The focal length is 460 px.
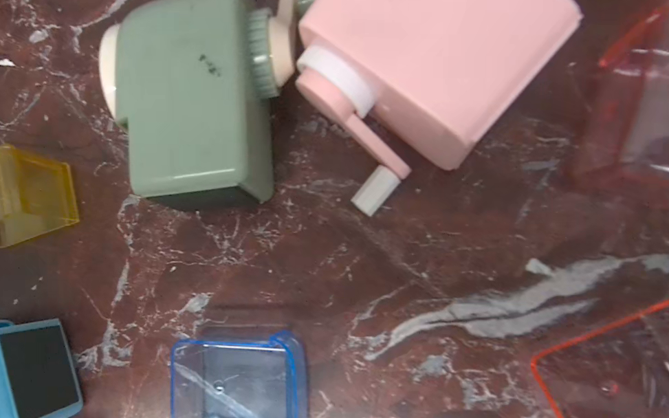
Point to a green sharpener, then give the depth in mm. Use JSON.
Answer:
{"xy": [192, 93], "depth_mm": 176}

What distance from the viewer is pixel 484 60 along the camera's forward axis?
0.568 ft

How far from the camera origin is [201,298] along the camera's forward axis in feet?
0.740

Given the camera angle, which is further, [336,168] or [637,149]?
[336,168]

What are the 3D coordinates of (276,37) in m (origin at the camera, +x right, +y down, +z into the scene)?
(-0.025, -0.065, 0.195)

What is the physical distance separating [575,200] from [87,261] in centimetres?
23.1

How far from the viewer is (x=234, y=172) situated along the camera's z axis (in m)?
0.173

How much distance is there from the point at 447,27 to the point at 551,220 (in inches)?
3.58

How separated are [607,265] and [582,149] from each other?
0.044 meters

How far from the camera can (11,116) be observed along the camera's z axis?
24.6cm

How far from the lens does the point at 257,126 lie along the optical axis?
19.5 centimetres

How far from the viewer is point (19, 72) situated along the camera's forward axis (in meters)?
0.248

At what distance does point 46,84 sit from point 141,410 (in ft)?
0.604

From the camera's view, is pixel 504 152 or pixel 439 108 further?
pixel 504 152

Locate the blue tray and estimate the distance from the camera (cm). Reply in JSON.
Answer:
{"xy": [234, 401], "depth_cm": 21.9}

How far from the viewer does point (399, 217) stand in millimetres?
224

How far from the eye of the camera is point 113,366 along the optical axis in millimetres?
225

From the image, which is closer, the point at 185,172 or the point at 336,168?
the point at 185,172

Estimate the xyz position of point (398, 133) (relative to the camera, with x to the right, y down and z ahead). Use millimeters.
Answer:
(25, -30, 222)
